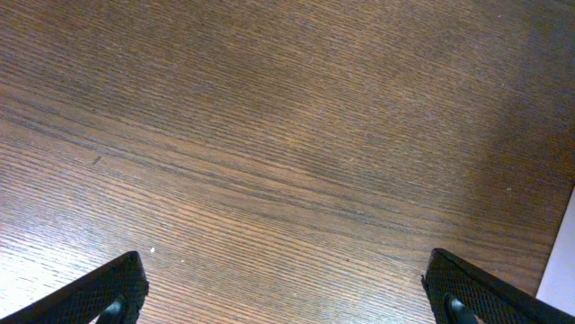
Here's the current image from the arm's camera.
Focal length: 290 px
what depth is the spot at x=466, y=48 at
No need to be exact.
approximately 17 cm
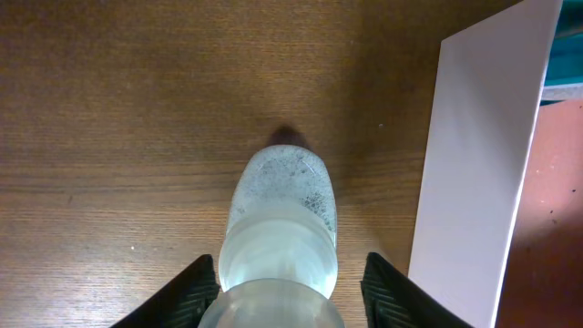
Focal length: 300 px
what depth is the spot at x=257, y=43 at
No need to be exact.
approximately 21 cm
